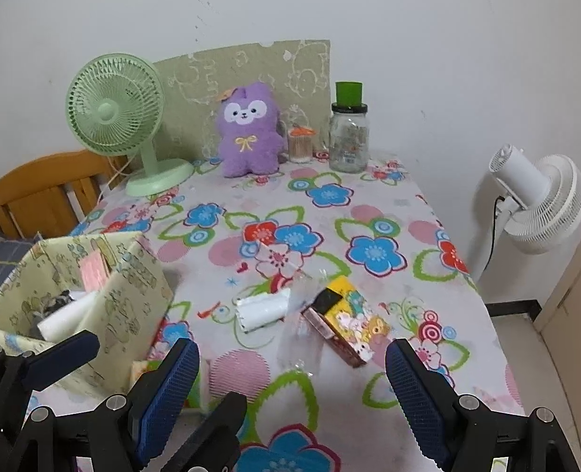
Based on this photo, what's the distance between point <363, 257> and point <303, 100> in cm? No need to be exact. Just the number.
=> 44
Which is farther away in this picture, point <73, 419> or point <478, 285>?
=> point <478, 285>
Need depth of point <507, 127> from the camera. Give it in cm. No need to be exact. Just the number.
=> 60
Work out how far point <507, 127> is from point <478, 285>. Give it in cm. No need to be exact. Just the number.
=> 64
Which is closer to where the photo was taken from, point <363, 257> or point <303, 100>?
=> point <363, 257>
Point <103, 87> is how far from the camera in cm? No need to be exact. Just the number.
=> 40
